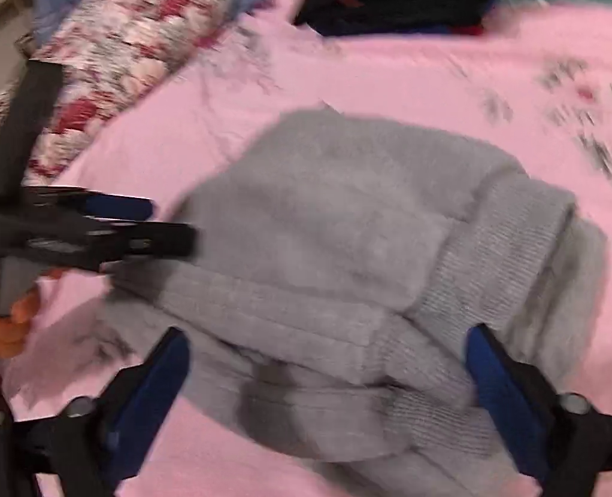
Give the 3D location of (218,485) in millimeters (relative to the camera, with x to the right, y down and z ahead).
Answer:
(-48, 126, 163)

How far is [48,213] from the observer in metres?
0.16

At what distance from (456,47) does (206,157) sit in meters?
0.31

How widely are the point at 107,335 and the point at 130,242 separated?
116mm

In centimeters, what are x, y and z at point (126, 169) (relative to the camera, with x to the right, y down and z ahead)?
(-24.3, -10.3, 44.9)

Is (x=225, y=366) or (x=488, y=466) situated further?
(x=225, y=366)

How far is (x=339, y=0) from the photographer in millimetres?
376

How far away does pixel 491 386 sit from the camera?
8.9 cm

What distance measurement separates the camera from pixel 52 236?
0.515 feet

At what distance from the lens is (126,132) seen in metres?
0.53

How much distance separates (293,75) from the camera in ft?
1.44

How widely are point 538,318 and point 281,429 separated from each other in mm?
121

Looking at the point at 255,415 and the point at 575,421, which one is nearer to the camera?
the point at 575,421

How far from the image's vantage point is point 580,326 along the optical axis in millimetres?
140

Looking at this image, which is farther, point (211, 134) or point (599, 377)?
point (211, 134)

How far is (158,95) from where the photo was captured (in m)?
0.57

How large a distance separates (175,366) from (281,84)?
0.41 m

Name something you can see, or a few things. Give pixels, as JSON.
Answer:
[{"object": "pants", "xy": [366, 270]}]
